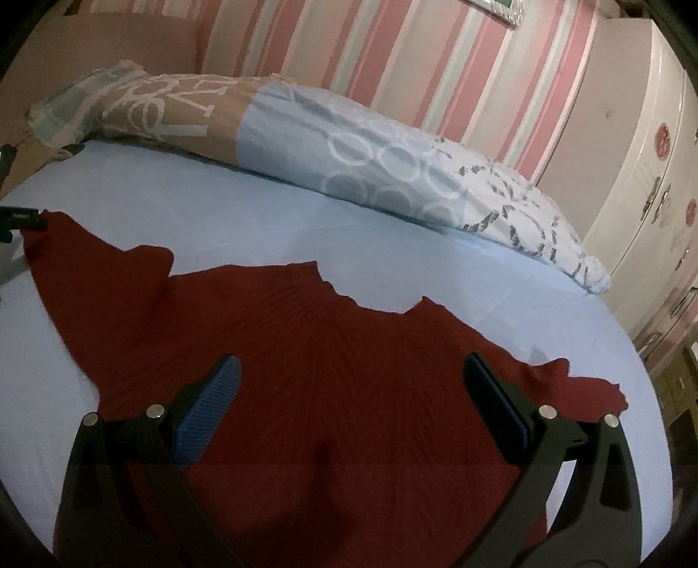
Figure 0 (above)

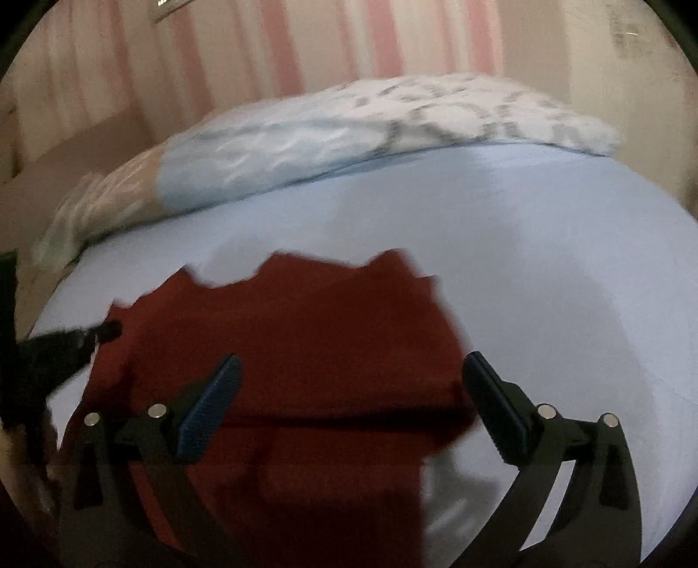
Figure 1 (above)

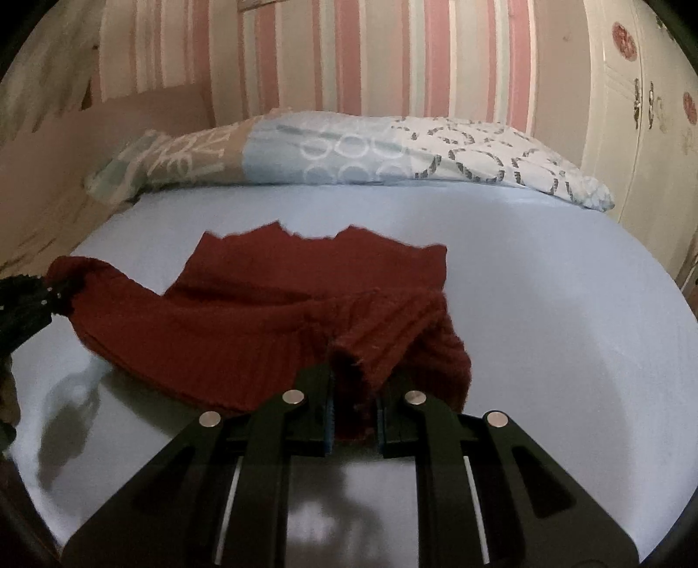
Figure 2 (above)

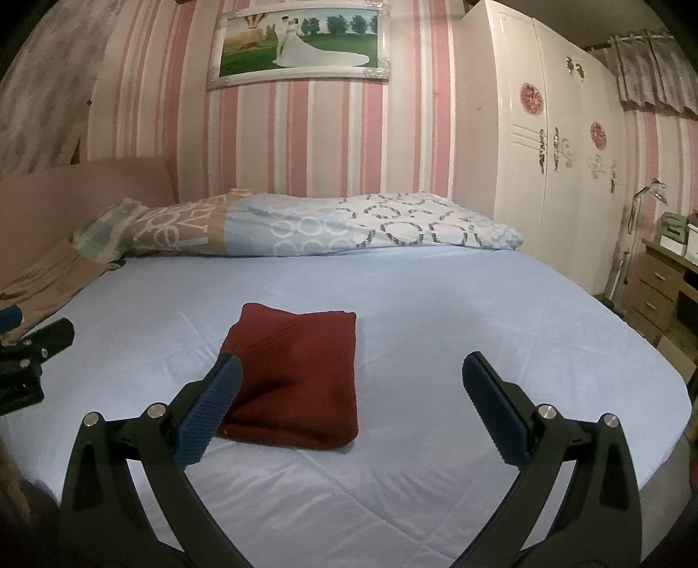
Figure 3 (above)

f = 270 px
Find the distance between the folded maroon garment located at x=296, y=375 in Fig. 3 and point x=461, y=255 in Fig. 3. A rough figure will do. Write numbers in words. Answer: Eighty-four centimetres.
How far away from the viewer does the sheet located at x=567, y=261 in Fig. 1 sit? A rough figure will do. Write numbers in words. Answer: Twenty-three centimetres.
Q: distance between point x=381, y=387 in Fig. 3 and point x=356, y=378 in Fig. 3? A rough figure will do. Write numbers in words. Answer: Four centimetres.
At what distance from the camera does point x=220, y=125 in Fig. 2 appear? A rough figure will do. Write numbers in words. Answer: One hundred fifty-three centimetres.
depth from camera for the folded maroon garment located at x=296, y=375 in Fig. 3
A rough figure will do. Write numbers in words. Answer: Thirty-four centimetres.
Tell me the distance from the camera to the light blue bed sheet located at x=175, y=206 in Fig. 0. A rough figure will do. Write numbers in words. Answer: Thirty-four centimetres.
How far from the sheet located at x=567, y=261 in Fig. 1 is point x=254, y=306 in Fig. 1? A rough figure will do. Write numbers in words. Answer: Thirty-four centimetres.
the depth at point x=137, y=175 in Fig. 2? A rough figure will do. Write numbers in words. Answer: Eighty-two centimetres.
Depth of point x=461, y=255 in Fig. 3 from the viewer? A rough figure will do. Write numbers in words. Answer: Ninety-seven centimetres.
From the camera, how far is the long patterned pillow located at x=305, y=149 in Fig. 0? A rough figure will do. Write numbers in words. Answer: Forty-seven centimetres.
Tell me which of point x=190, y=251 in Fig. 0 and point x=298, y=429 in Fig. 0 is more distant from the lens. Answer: Point x=190, y=251 in Fig. 0.
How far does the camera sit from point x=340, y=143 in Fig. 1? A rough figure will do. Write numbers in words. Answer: Forty-six centimetres.
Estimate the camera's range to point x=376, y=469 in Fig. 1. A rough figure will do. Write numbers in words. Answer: Thirteen centimetres.
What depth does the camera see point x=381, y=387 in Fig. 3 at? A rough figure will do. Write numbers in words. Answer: Thirty-eight centimetres.
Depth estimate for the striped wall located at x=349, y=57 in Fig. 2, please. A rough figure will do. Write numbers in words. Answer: One hundred seventeen centimetres.
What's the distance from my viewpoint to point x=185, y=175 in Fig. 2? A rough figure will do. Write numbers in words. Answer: Seventy-seven centimetres.
